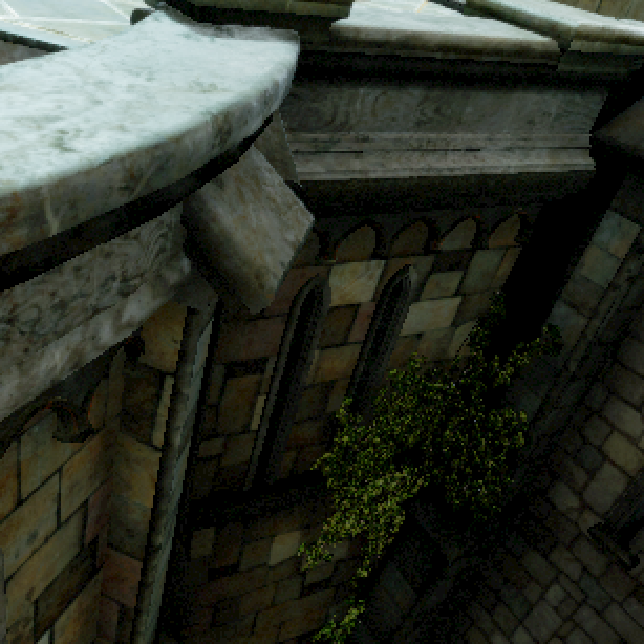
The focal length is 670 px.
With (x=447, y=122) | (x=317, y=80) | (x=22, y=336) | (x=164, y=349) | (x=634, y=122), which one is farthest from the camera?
(x=634, y=122)

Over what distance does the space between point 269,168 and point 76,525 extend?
217cm

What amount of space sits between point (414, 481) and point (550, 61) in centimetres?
505

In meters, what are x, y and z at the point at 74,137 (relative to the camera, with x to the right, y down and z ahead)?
(-0.72, -0.53, 1.87)

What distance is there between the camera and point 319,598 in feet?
28.9

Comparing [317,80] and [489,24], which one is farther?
[489,24]

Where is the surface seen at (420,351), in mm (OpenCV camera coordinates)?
(942, 324, 7179)

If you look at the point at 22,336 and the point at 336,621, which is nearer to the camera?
the point at 22,336

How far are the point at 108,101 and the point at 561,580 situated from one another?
730cm

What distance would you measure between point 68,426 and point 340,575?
680cm

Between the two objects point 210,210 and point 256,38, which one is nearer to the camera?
point 210,210

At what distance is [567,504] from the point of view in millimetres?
7597

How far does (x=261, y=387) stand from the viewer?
20.1ft

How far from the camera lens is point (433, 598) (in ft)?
27.9

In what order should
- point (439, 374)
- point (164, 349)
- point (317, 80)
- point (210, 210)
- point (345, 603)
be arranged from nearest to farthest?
point (210, 210) → point (164, 349) → point (317, 80) → point (439, 374) → point (345, 603)

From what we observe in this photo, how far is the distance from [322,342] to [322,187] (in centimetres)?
185

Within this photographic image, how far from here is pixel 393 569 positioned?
28.4 ft

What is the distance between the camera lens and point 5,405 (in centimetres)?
195

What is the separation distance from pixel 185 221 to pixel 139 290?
372 mm

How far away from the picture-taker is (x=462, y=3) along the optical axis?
719 cm

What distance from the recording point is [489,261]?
272 inches

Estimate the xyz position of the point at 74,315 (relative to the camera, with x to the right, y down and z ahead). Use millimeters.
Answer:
(-849, -20, 2180)

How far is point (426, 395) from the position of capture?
7.64 meters
